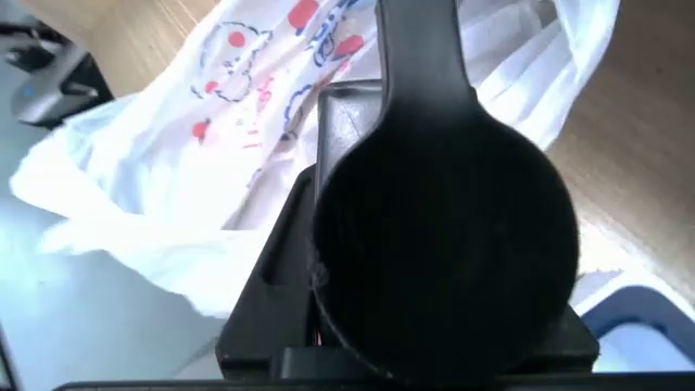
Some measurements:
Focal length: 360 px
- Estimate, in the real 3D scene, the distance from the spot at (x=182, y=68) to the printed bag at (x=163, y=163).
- 7 cm
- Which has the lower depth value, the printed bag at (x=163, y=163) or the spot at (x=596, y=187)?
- the spot at (x=596, y=187)
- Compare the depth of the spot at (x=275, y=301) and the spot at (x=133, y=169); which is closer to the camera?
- the spot at (x=275, y=301)
